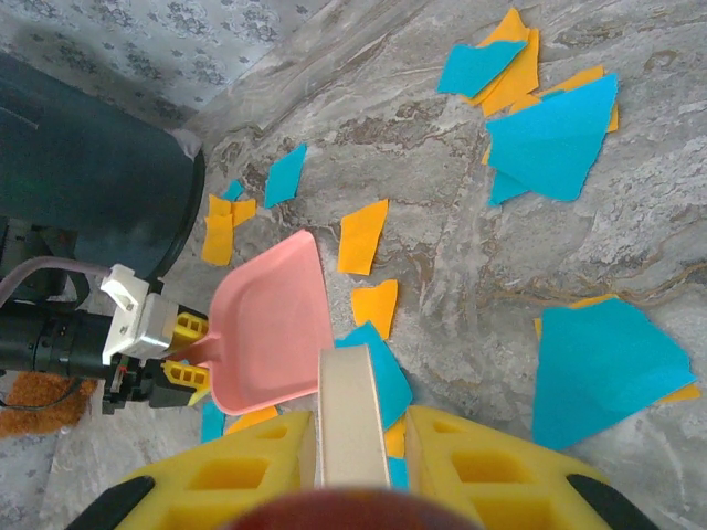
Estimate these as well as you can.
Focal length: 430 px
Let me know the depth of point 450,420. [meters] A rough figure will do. About 0.08 meters.
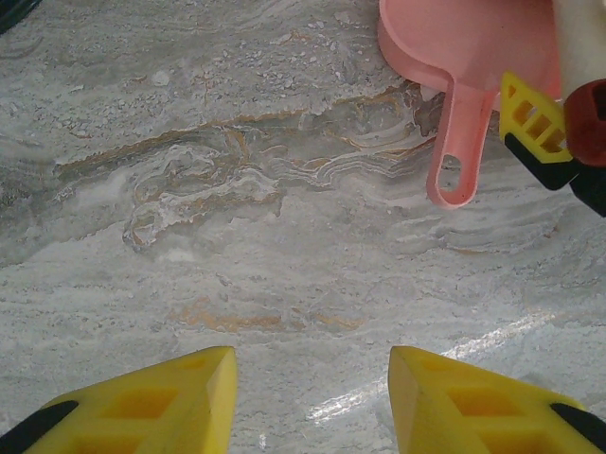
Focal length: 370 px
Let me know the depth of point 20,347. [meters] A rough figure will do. About 0.23 meters.
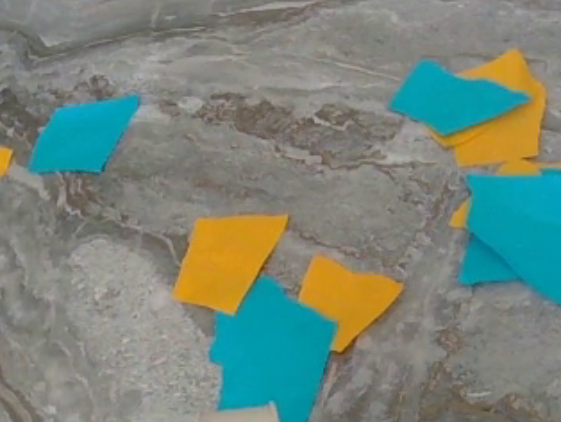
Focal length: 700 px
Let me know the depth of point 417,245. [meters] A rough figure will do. About 0.34 meters.
